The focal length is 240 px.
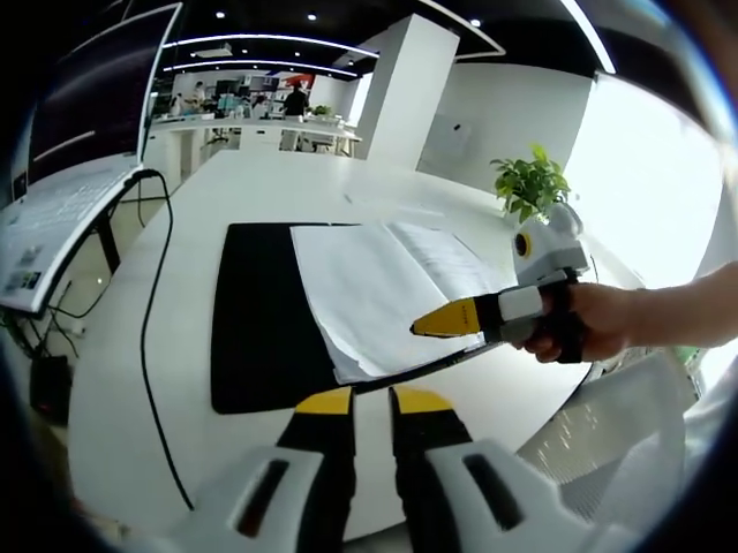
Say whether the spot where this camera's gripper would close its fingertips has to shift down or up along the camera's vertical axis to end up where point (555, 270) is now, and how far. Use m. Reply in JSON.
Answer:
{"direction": "up", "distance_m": 0.064}

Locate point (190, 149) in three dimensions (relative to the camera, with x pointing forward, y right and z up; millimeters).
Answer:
(2035, -2203, 1553)

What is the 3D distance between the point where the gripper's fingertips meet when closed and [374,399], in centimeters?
10.1

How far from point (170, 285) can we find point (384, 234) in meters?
0.36

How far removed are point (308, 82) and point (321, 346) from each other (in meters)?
7.04

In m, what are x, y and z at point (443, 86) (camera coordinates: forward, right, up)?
(2.312, 0.913, 2.431)

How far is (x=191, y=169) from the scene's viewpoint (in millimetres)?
2256

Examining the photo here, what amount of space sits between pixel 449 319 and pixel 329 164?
84.5 cm

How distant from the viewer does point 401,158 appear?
290.6 cm

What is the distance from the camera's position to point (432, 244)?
46.1 cm

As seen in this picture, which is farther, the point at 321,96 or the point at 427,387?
the point at 321,96

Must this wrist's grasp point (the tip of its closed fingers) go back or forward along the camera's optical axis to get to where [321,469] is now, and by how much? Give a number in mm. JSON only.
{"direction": "back", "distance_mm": 63}

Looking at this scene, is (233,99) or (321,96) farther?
(321,96)

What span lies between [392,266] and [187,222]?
37.3 cm

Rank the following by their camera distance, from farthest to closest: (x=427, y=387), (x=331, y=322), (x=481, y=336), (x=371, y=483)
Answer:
(x=481, y=336)
(x=331, y=322)
(x=427, y=387)
(x=371, y=483)

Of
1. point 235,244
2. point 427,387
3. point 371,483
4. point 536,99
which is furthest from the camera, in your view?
point 536,99

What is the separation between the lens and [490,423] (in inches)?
7.79

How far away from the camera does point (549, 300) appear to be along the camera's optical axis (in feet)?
0.51

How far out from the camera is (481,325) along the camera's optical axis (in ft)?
0.56

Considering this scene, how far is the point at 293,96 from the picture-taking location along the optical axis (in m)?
3.36

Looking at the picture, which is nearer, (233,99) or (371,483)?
(371,483)

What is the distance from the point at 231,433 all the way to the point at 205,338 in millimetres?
102

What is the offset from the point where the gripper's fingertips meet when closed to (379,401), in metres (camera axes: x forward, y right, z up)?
(0.085, 0.004, -0.055)

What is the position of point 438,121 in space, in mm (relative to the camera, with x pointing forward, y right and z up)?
(3097, 1029, 2394)

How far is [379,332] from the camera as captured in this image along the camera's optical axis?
26.4 cm

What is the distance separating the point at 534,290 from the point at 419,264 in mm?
241

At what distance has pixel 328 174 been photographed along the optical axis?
28.73 inches
